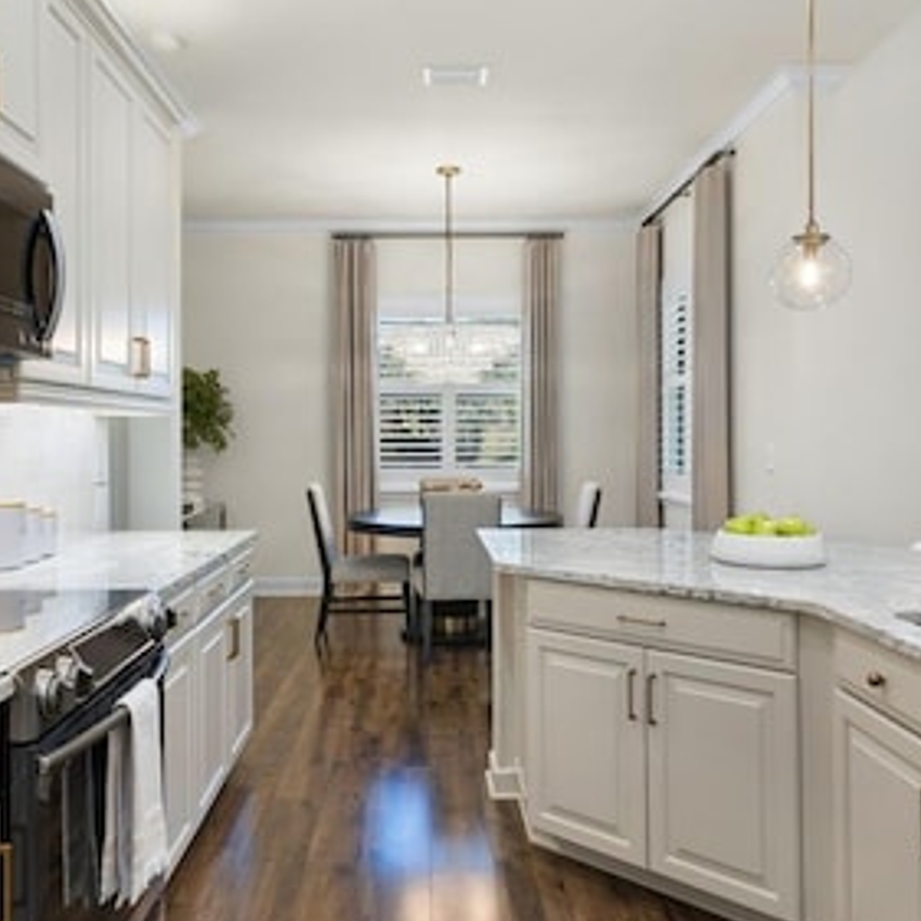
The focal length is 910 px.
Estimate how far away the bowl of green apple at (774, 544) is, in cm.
270.3
